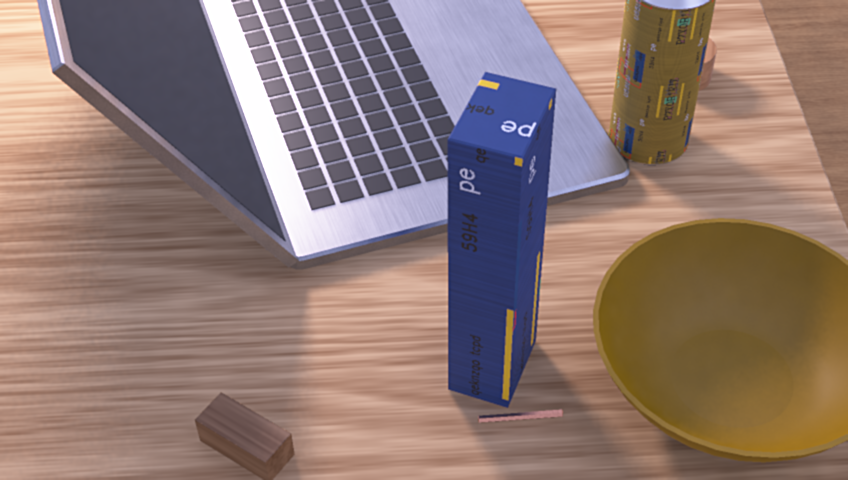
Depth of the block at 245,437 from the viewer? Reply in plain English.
The block at 245,437 is at a depth of 66.4 cm.
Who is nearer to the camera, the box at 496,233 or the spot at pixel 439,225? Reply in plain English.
Comparing how far the box at 496,233 and the spot at pixel 439,225 are from the camera, the nearer is the box at 496,233.
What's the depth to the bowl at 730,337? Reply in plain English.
The distance from the camera to the bowl at 730,337 is 72.5 cm.
